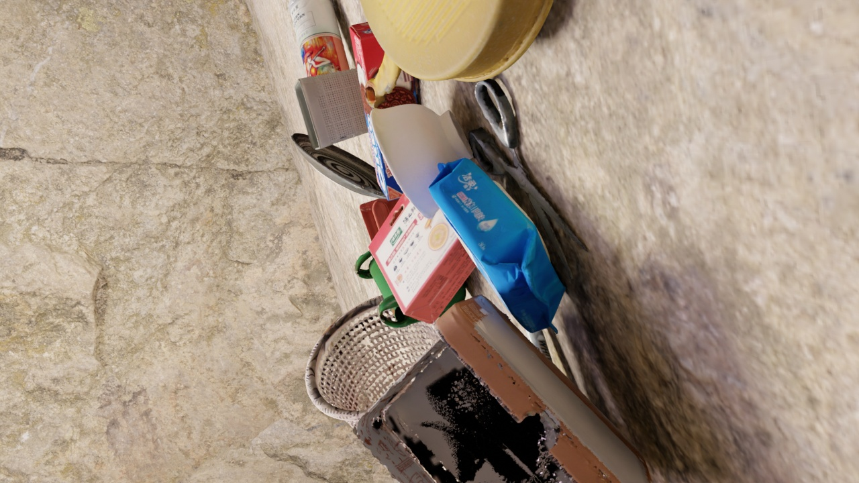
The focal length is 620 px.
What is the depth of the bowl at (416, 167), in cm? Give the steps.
Opposite edges: (373, 109), (432, 217)
True size: about 11.6 cm
Apparent size = sqrt((432 - 373)^2 + (217 - 109)^2) = 123 px
Depth = focal length * true size / apparent size = 620 * 11.6 / 123 = 58.5 cm
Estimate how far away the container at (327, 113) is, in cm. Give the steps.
Opposite edges: (324, 74), (340, 141)
True size: about 9.1 cm
Apparent size = sqrt((340 - 324)^2 + (141 - 74)^2) = 69 px
Depth = focal length * true size / apparent size = 620 * 9.1 / 69 = 81.8 cm
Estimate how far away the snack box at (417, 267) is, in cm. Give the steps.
Opposite edges: (368, 202), (433, 323)
True size: about 14.9 cm
Apparent size = sqrt((433 - 368)^2 + (323 - 202)^2) = 137 px
Depth = focal length * true size / apparent size = 620 * 14.9 / 137 = 67.4 cm
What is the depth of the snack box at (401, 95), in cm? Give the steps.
Opposite edges: (364, 22), (397, 198)
True size: about 21.1 cm
Apparent size = sqrt((397 - 364)^2 + (198 - 22)^2) = 179 px
Depth = focal length * true size / apparent size = 620 * 21.1 / 179 = 73.1 cm
